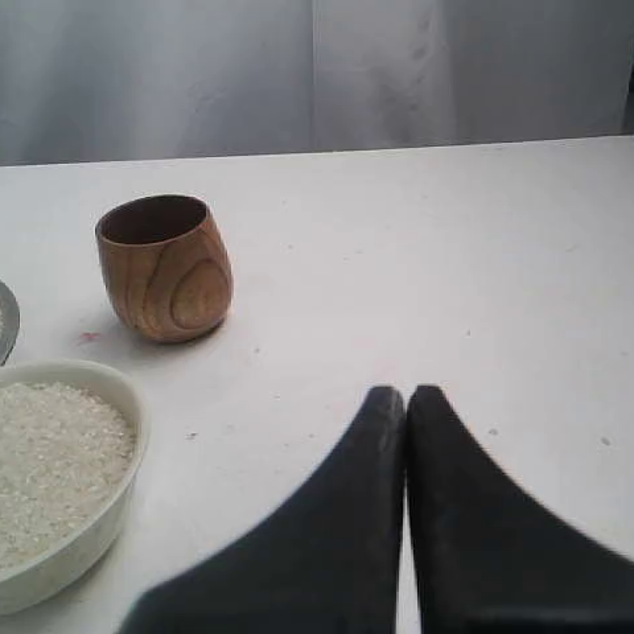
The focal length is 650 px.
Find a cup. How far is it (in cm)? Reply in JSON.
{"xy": [165, 268], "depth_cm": 37.8}
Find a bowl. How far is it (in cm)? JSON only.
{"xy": [99, 522], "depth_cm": 25.5}
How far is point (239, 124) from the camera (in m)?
0.830
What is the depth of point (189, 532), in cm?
30.5
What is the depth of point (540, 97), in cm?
88.1
